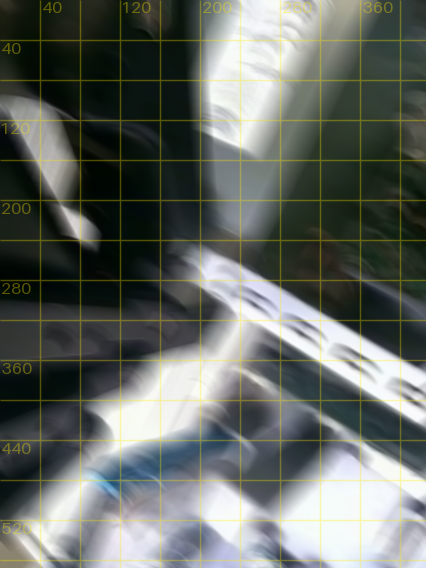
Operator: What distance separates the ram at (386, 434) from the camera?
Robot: 276mm
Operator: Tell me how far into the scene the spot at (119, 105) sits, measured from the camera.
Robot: 74mm
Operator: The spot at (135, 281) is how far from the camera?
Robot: 109mm
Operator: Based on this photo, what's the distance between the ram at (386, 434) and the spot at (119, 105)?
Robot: 255mm
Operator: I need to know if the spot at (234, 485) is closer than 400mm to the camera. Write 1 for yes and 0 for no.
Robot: 1
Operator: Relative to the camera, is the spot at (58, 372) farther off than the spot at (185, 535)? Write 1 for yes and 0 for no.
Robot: 0
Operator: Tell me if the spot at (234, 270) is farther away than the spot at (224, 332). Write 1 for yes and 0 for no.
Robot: 0
